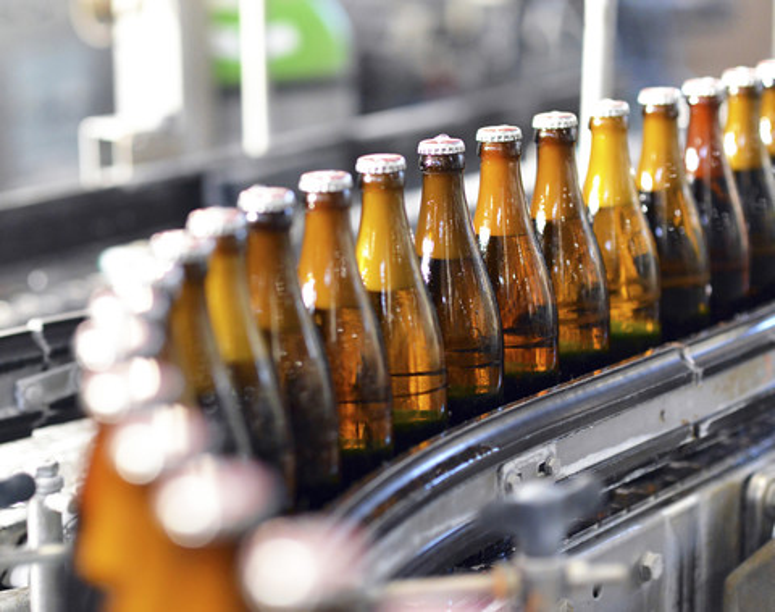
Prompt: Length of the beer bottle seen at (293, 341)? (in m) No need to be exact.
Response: 0.2

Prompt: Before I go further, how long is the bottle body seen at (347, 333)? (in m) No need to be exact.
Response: 0.2

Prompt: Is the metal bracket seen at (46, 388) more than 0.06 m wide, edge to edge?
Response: No

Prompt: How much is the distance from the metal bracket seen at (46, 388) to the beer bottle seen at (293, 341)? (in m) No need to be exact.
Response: 0.5

